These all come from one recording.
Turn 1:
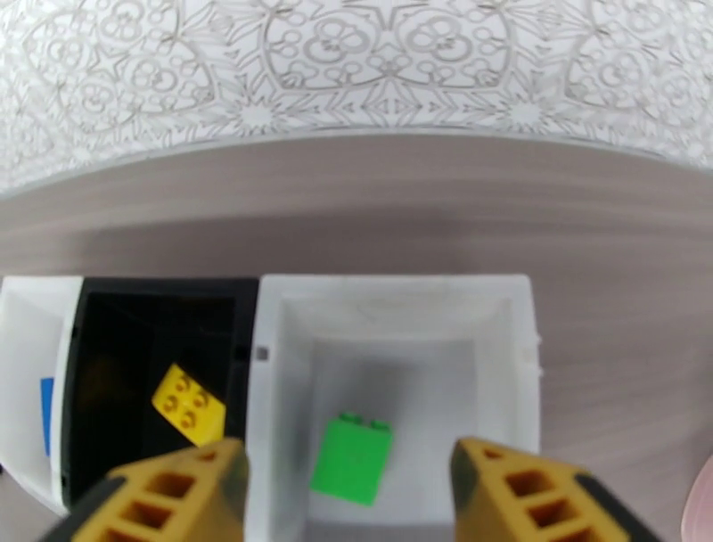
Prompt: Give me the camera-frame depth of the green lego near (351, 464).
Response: around 160 millimeters

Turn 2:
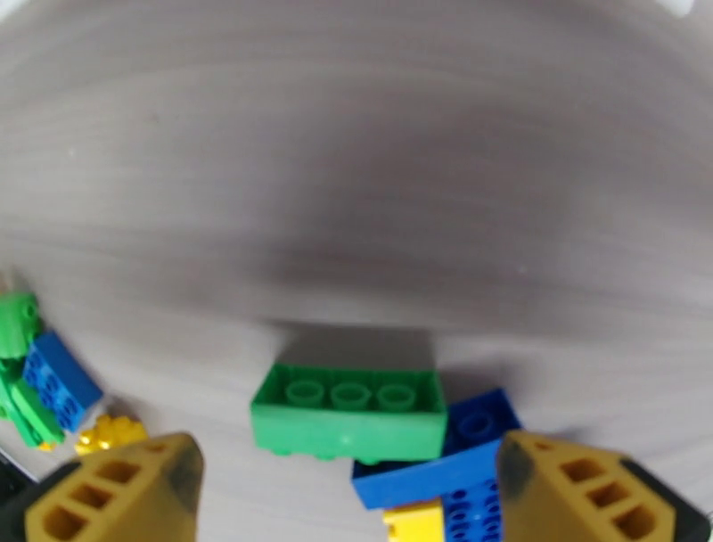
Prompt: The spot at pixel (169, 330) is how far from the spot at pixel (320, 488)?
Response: around 102 millimeters

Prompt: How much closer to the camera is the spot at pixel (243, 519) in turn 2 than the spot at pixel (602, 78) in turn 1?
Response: 54 millimeters

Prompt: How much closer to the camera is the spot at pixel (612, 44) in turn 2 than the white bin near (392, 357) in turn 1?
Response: 118 millimeters

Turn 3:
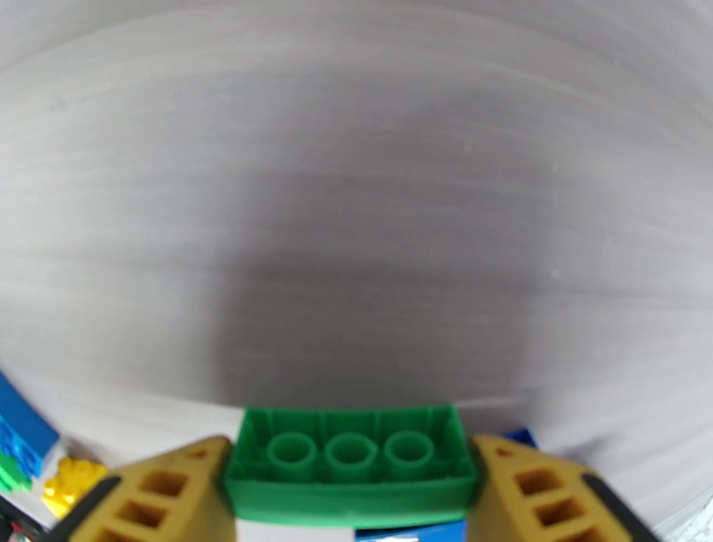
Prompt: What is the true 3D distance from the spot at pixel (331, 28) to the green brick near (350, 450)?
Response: around 102 millimeters

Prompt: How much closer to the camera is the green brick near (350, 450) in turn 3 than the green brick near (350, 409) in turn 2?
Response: 24 millimeters

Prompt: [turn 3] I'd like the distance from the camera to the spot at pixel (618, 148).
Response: around 79 millimeters

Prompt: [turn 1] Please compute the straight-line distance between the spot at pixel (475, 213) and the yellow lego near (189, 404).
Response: around 229 millimeters

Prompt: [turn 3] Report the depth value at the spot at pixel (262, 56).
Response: around 73 millimeters

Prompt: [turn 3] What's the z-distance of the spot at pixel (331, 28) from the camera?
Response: around 71 millimeters

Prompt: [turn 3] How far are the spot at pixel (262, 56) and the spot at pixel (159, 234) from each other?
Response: around 51 millimeters

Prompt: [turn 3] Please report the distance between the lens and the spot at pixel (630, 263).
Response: around 91 millimeters

